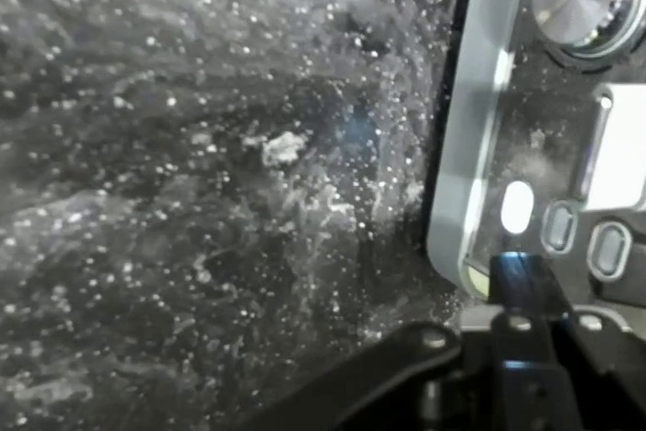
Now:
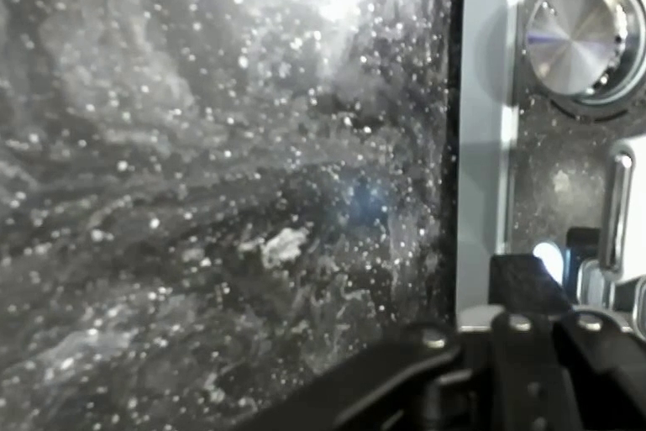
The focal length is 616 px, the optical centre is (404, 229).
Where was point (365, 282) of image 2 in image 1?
[350, 198]
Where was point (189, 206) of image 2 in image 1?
[204, 92]
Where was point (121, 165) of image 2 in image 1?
[149, 40]
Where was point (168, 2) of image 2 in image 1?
out of view
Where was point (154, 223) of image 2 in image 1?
[171, 102]
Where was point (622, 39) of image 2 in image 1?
[617, 0]
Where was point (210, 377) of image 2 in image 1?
[200, 258]
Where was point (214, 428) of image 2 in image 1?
[197, 305]
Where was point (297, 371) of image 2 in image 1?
[278, 269]
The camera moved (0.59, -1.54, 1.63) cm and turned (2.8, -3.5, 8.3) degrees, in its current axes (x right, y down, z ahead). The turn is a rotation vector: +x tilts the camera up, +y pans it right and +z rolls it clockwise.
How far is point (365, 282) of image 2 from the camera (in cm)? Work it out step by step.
Same point in image 1: (350, 198)
Lens distortion: small
Without the rotation = (350, 198) rotated by (-2.8, 3.5, -8.3) degrees = (386, 233)
Parallax in y = 233 − 282 = -49 px
Pixels from centre = 233 − 229 = 4 px
Depth = (focal length × move down − pixels from centre × move ahead) / parallax = (616 × (-1.54) − 4 × 1.63) / (-49) = (-948.64 − 6.52) / (-49) = -955.16 / (-49) = 19.5 cm
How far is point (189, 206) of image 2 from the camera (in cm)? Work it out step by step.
Same point in image 1: (204, 92)
Lens distortion: small
Without the rotation = (204, 92) rotated by (-2.8, 3.5, -8.3) degrees = (231, 152)
Parallax in y = 152 − 206 = -54 px
Pixels from centre = 152 − 229 = -77 px
Depth = (focal length × move down − pixels from centre × move ahead) / parallax = (616 × (-1.54) − (-77) × 1.63) / (-54) = (-948.64 − (-125.51)) / (-54) = -823.13 / (-54) = 15.2 cm
